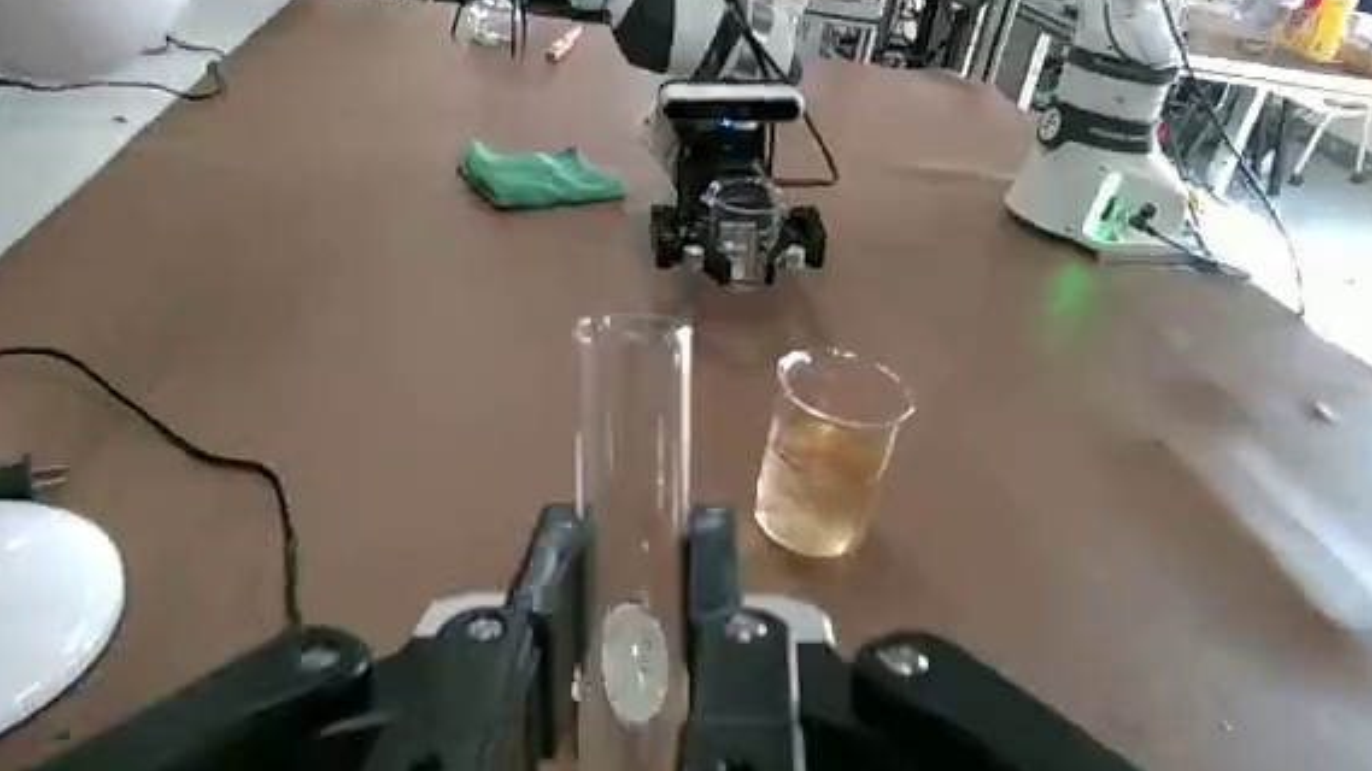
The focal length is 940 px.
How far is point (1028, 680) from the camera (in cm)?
48.0
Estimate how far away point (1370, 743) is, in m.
0.480
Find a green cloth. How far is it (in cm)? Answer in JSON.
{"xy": [538, 179], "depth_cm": 92.6}
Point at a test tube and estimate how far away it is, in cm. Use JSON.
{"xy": [635, 357], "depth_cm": 14.6}
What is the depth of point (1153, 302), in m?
0.941
